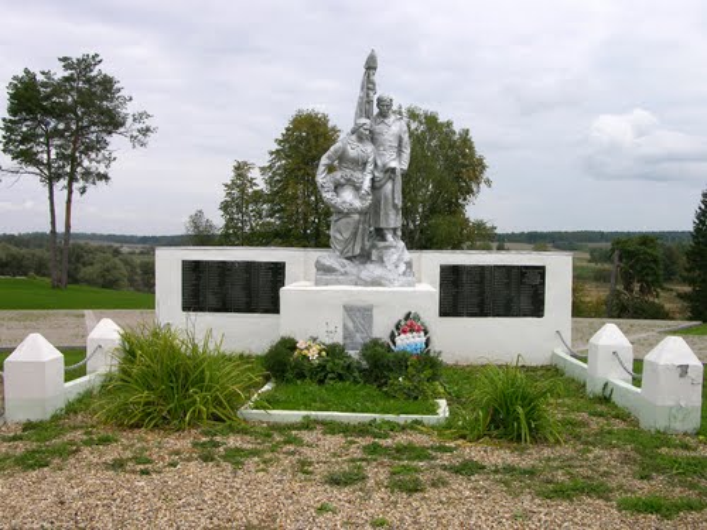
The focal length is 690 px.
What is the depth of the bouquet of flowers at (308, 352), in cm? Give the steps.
Opposite edges: (294, 352), (326, 352)
True size ≈ 39.1 cm
Size in the image = 326 − 294 = 32 px
Distance from the camera = focal length × true size ÷ size in the image = 690 × 39.1 ÷ 32 = 843.1 cm
